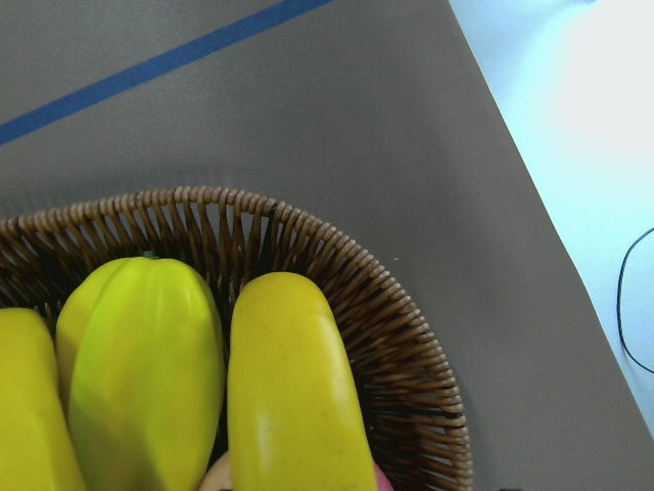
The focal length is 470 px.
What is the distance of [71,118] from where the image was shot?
245 mm

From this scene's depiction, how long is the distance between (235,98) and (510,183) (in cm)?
14.8

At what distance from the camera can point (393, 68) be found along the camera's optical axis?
245 millimetres

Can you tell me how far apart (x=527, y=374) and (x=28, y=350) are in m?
0.217

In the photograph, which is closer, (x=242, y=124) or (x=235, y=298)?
(x=235, y=298)

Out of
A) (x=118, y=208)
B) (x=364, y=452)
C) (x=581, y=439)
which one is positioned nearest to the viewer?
(x=364, y=452)

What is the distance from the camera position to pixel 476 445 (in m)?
0.235

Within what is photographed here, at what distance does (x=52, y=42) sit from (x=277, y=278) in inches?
7.54

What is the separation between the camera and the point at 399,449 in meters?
0.208

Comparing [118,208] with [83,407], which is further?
[118,208]

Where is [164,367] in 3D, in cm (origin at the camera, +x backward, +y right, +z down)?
(-14.7, -5.1, 3.9)

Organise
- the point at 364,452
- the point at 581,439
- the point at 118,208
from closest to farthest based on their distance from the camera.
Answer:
the point at 364,452, the point at 118,208, the point at 581,439

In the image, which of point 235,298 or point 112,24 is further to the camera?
point 112,24

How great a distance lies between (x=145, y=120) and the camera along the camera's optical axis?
0.245 metres

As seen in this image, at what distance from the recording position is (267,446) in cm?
12.6

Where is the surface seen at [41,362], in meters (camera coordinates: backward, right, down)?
(-0.147, -0.089, 0.037)

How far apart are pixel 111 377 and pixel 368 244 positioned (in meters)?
0.136

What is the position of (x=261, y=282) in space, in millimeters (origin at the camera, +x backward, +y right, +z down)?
(-167, -24, 14)

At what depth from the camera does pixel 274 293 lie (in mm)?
160

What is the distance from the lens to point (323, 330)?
0.149 meters

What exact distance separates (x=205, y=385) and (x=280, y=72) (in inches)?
6.43

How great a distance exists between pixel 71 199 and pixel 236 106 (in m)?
0.098

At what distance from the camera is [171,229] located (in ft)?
0.678
